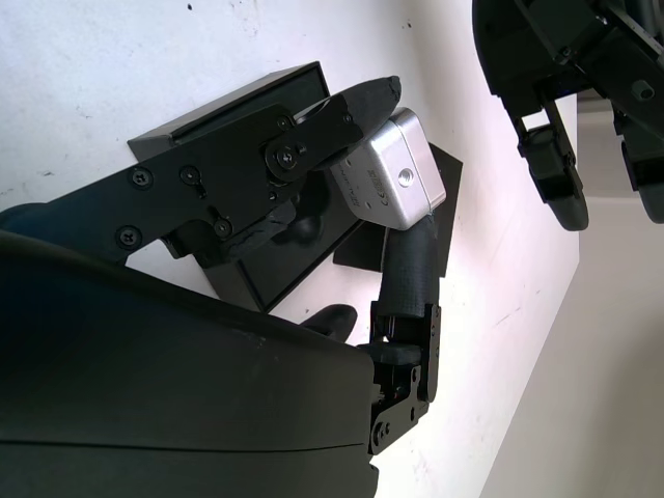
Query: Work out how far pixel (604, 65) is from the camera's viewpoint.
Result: 17.0 cm
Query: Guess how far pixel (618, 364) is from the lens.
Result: 95.7 cm
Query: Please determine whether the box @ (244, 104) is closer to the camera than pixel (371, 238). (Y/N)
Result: Y
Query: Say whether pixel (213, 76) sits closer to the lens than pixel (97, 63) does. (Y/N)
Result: N
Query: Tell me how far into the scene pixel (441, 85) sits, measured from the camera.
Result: 35.1 cm
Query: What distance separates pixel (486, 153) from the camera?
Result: 44.1 cm
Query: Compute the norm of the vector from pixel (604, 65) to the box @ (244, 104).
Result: 15.1 cm
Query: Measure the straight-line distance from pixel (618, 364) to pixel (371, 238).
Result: 99.0 cm
